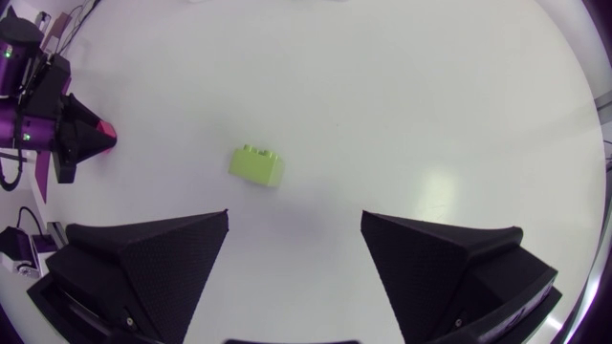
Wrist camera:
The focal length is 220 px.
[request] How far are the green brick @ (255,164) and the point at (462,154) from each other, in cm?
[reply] 17.5
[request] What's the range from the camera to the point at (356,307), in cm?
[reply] 15.0
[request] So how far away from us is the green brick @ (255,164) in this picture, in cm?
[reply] 14.5
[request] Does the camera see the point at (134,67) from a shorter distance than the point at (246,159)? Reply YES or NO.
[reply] NO
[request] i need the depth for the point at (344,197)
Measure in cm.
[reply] 16.4
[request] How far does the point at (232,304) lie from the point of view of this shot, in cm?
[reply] 16.5
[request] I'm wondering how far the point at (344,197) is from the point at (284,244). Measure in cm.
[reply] 6.1
